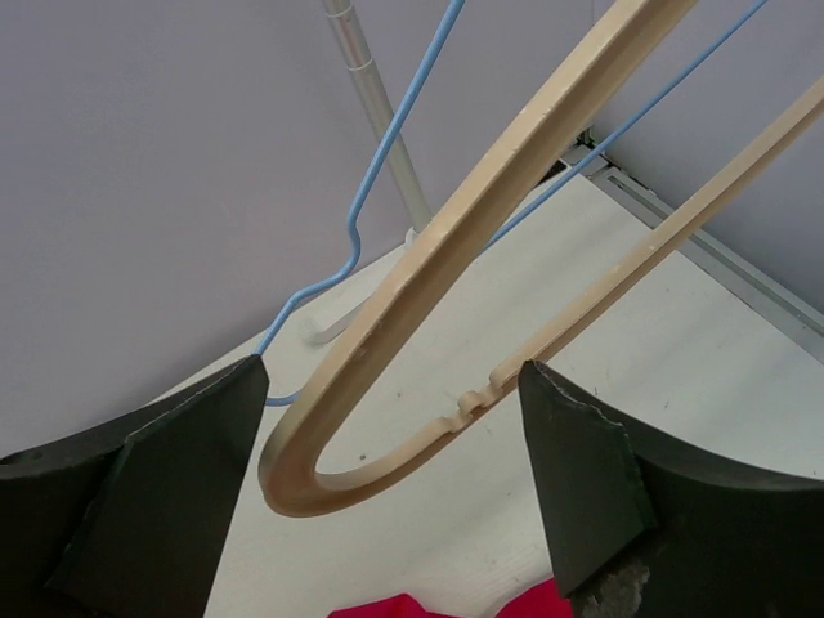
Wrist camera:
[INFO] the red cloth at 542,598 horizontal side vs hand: right
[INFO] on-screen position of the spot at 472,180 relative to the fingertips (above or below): above
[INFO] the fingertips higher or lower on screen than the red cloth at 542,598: higher
